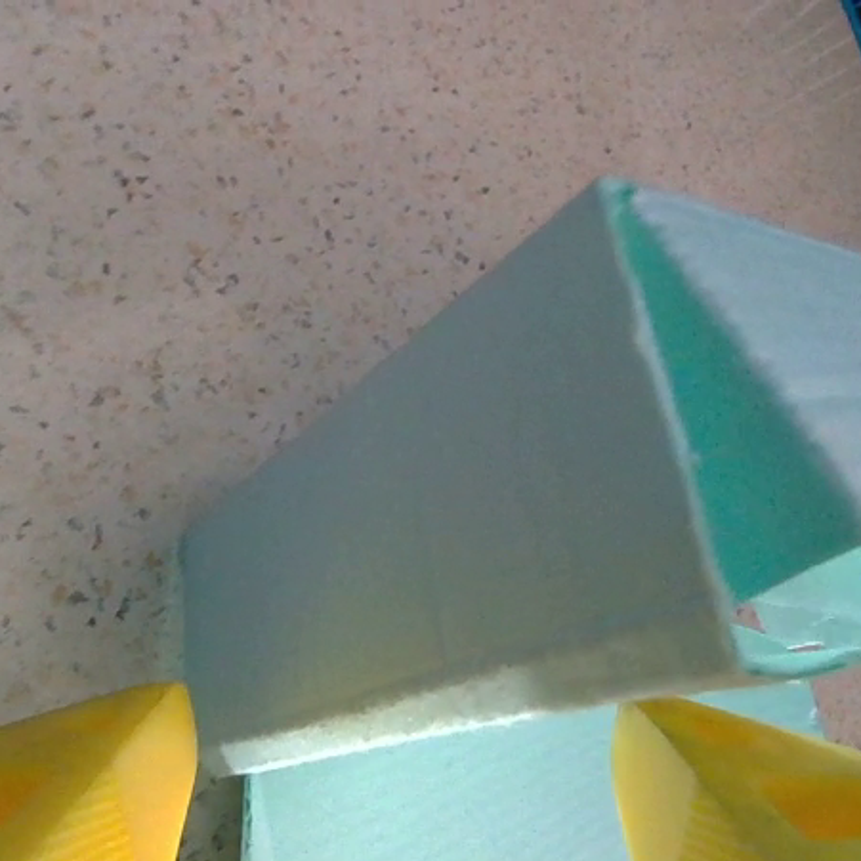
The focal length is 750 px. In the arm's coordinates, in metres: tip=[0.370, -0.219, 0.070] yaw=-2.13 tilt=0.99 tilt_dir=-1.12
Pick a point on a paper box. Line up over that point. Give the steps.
Paper box: pixel (432, 518)
Spot straight below the gripper: (398, 729)
Offset right in the image ≈ -0.009 m, after correcting for the viewing angle (in raw pixels, the point is right of the landing spot)
Offset up in the image ≈ 0.022 m
Image right, in the arm's axes = (cos(yaw), sin(yaw)) = (cos(-2.13), sin(-2.13)) = (-0.531, -0.848)
Image up, in the arm's axes = (-sin(yaw), cos(yaw)) = (0.848, -0.531)
Move = offset right × image right + offset up × image up = -0.009 × (-0.531, -0.848) + 0.022 × (0.848, -0.531) = (0.023, -0.004) m
New position = tip + move = (0.370, -0.219) + (0.023, -0.004) = (0.393, -0.223) m
Distance to move = √(0.023² + (-0.004)²) = 0.023 m
Lined up before moving (within 0.02 m)? 0.023 ≥ 0.02, so no
